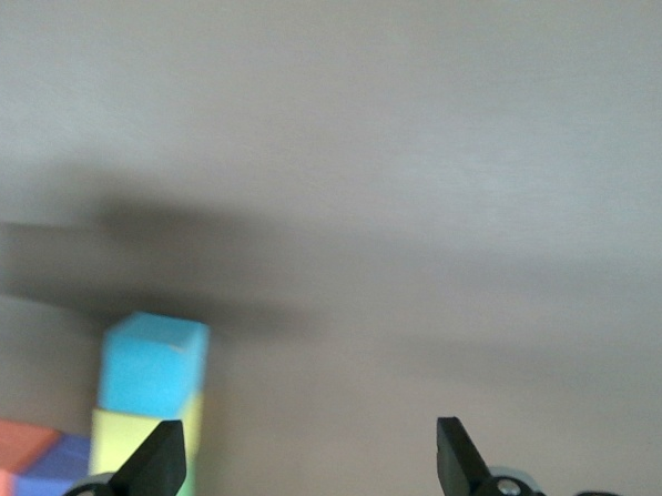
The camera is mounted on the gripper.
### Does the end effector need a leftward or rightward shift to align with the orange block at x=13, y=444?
Left, I think.

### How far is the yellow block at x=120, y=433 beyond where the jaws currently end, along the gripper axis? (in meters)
Estimated 0.16 m.

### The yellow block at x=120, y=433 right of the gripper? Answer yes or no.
no

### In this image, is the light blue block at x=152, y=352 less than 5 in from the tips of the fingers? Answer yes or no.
no

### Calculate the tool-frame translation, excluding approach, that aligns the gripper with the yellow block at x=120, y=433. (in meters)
The alignment correction needed for the yellow block at x=120, y=433 in the gripper's own frame is 0.16 m to the left and 0.09 m down.

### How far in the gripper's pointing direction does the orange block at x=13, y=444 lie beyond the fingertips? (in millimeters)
That'd be 196 mm.

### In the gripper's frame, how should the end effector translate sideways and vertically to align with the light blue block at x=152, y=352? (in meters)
The gripper should go 0.13 m to the left and 0.02 m down.

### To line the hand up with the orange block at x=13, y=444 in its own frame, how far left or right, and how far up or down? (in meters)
Aligning the claw with the orange block at x=13, y=444 in gripper coordinates takes 0.27 m to the left and 0.12 m down.

